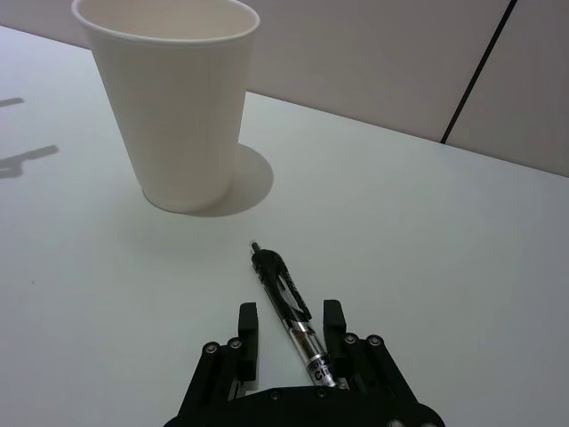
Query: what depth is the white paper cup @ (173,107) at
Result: 17.1 cm
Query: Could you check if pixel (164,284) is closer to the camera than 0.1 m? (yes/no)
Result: no
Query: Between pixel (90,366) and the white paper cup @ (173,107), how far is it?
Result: 13.2 cm
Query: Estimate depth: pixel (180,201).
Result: 22.9 cm
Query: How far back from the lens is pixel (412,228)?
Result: 24.3 cm
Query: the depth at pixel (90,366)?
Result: 16.7 cm
